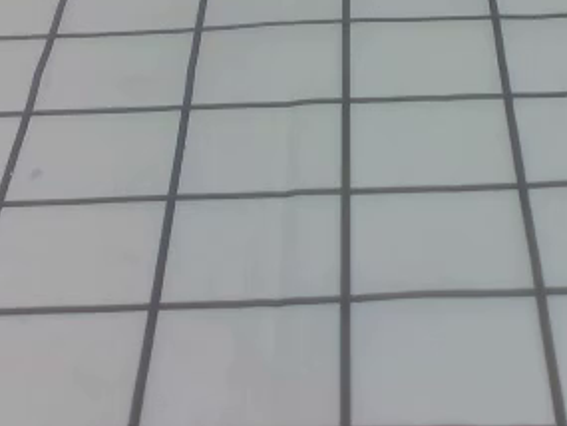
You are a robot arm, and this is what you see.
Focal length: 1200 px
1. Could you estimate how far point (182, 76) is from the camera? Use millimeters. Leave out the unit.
366
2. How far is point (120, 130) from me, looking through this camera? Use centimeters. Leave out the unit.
35.0
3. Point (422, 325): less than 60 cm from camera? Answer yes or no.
Yes
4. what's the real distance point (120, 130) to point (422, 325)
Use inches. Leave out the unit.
4.5
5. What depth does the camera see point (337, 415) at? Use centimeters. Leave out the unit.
27.1
